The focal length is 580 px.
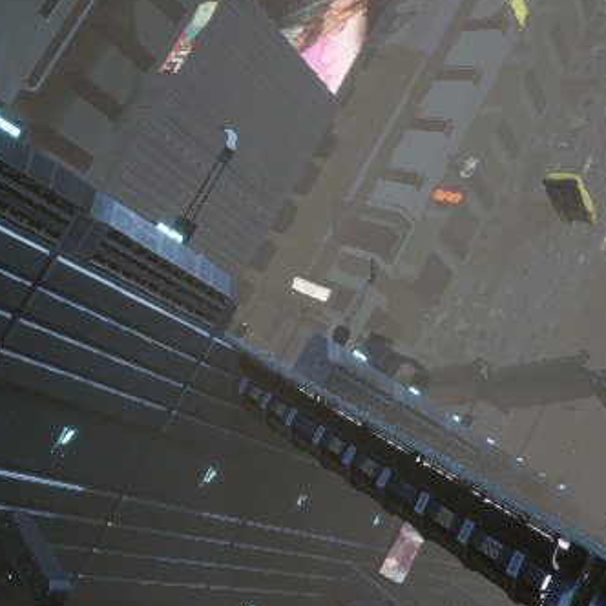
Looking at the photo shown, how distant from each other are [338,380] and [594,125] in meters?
56.7

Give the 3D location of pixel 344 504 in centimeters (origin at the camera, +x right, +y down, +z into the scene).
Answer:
(205, 977, 2809)

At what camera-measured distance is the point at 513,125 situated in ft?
190

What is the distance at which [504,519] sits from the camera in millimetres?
13247

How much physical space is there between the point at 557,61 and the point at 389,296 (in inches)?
1205

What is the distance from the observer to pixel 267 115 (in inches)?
1264

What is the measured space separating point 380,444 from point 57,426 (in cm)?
947

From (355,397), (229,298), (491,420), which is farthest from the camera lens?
(491,420)

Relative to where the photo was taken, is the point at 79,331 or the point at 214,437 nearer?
the point at 79,331

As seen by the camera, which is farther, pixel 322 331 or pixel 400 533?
pixel 322 331

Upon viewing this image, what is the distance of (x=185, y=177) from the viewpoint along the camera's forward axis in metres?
30.0

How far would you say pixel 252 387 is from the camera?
20.3 m

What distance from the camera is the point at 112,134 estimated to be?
30071 millimetres

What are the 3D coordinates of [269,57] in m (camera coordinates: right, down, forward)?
(-1.71, -12.98, 31.15)

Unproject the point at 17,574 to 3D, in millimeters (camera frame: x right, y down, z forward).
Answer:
(-7391, 7061, 15457)

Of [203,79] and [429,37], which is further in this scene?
[429,37]

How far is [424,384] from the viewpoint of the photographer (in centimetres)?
3523

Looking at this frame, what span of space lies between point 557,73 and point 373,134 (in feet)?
67.1

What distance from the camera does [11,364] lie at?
15924mm

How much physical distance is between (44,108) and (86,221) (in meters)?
14.4

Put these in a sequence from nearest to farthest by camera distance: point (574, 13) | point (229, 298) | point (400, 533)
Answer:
point (229, 298) < point (400, 533) < point (574, 13)

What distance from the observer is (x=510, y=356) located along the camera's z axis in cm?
6542

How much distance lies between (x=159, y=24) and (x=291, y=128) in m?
8.47
